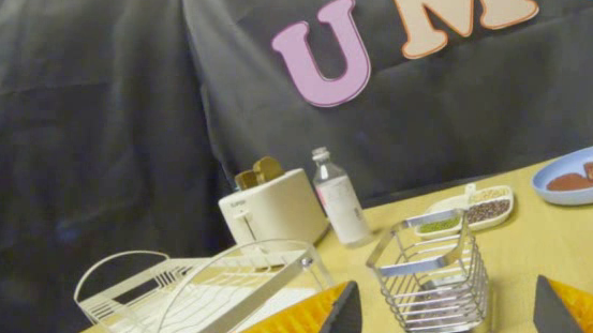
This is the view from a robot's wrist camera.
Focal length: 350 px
> what depth is the spot at pixel (x=328, y=136) at
Report lengths in millimetres. Leave out the unit.
1013
> What's the straight distance from the spot at pixel (x=470, y=12) over to the spot at pixel (x=586, y=188) in millimetres? Leave out the unit.
581
> How far does the spot at pixel (x=470, y=12) lie from the point of view of this shot in millimetres? Leave out the unit.
684
> What's the depth of the spot at pixel (x=309, y=329) in this frame in millimetres? Leave out the unit.
117
> In terms of distance to the camera, which is greater: the spot at pixel (x=586, y=188) or the spot at pixel (x=212, y=314)?
spot at pixel (x=212, y=314)
> Which is at a greater distance from the camera, the spot at pixel (x=373, y=117) or the spot at pixel (x=182, y=187)?
spot at pixel (x=182, y=187)
